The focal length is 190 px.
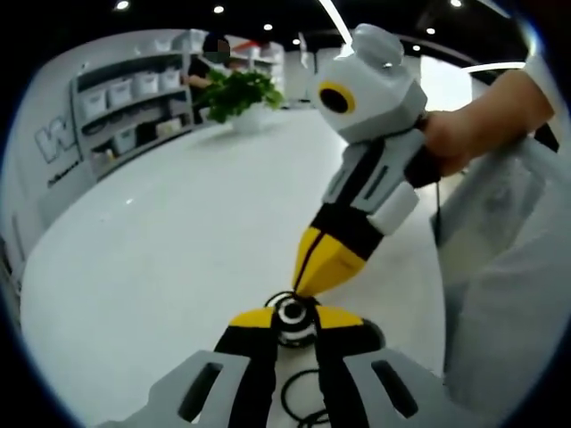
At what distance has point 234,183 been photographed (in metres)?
0.334

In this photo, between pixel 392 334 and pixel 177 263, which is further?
pixel 177 263

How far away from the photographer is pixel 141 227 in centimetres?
24.1

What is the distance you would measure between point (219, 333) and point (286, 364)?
5.9cm

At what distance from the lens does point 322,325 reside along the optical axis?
84 millimetres

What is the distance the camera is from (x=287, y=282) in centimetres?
16.6

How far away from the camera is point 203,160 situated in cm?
47.4

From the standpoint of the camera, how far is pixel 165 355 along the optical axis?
0.100m

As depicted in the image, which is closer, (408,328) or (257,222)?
(408,328)

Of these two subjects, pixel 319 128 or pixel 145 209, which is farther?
pixel 319 128

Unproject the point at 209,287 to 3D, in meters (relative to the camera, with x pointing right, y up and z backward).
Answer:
(-0.078, -0.065, -0.161)

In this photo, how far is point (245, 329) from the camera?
0.079 m

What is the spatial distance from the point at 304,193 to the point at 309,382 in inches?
9.79

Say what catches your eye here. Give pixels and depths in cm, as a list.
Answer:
- metal wheel (293, 312): 11.8 cm

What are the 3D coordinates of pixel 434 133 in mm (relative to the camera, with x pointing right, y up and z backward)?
(101, 61, -96)

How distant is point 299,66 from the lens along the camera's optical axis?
3671 millimetres

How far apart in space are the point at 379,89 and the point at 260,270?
0.177 metres

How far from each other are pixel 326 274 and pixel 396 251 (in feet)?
0.402
